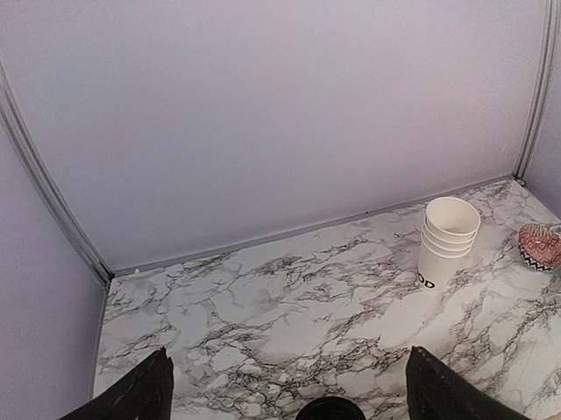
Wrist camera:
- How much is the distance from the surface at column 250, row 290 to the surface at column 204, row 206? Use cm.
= 19.1
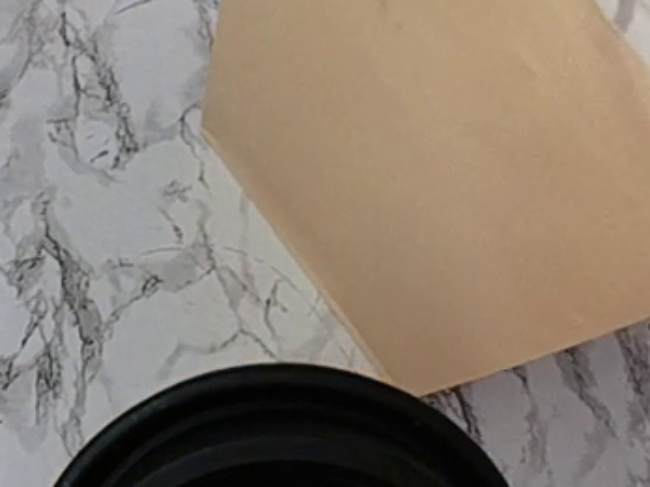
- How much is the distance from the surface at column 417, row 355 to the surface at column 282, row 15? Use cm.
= 17.8
